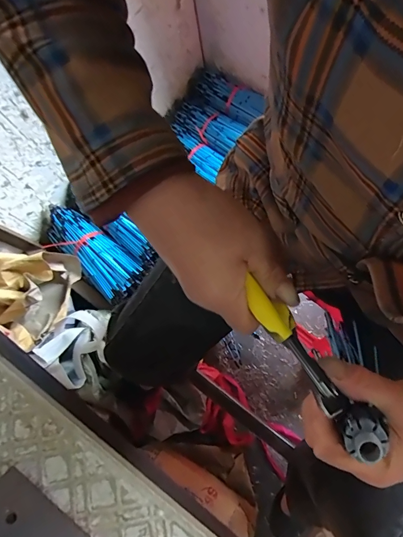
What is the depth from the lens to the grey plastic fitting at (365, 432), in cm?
21.3
